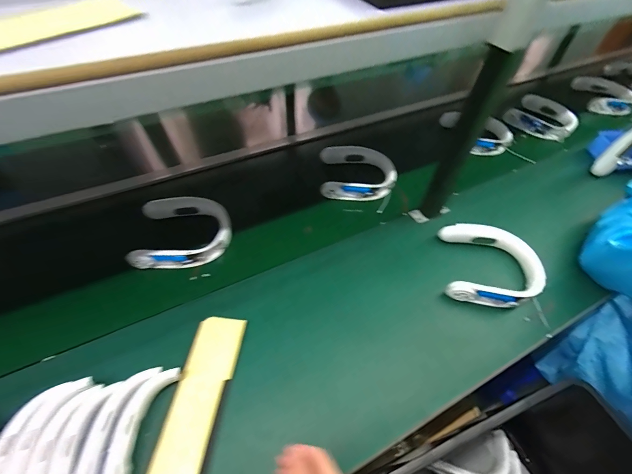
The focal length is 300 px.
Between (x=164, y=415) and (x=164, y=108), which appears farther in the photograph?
(x=164, y=415)

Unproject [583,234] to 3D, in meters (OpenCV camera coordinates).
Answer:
(0.670, -0.007, 0.761)

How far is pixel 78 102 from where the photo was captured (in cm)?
30.8

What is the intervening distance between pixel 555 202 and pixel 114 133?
133.9cm

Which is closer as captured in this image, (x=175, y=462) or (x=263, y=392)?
(x=175, y=462)

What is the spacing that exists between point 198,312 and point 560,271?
0.831m

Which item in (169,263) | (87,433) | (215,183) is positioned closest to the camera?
(87,433)

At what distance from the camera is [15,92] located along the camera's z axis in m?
0.267

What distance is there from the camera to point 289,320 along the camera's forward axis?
764 mm

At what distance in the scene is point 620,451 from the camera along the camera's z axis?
70.3 centimetres

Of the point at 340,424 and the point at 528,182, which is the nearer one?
the point at 340,424

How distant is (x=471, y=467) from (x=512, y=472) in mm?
92

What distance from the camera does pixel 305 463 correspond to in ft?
1.174

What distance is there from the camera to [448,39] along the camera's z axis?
0.475 meters

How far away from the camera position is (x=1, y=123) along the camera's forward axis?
0.303 meters

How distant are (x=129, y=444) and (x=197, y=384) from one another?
12.1cm

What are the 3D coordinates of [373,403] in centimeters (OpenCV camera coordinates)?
(14.5, 42.0, 76.3)

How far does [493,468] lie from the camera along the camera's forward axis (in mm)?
754

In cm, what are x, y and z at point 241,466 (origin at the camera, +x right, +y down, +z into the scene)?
(-16.9, 52.3, 69.1)

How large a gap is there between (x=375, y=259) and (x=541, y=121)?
0.867 m

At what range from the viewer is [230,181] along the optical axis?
104.8cm

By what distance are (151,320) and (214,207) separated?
1.007ft

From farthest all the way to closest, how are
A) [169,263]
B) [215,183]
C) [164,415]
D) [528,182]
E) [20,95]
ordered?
[215,183] → [528,182] → [169,263] → [164,415] → [20,95]
